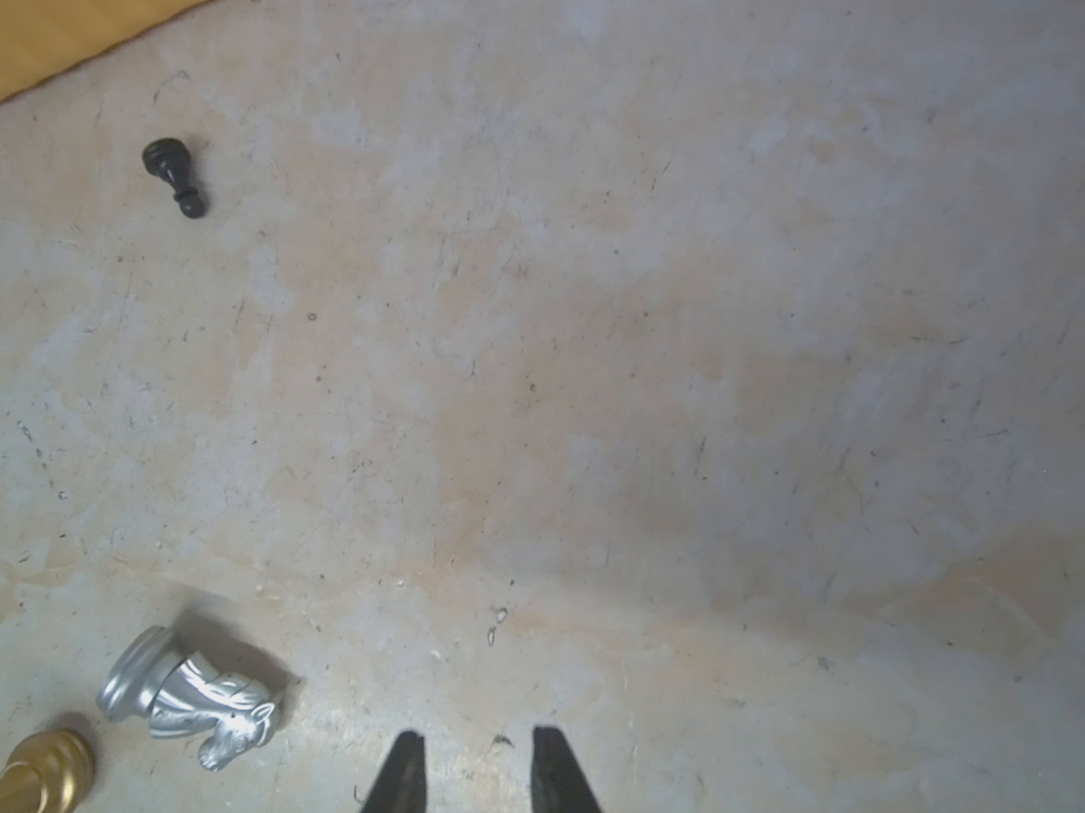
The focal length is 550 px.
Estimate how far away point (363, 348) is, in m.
0.187
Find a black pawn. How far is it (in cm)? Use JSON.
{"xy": [172, 175], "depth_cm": 19.3}
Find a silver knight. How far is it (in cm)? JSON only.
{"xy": [190, 696], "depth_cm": 17.2}
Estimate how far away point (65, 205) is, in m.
0.209
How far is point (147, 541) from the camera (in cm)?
19.6
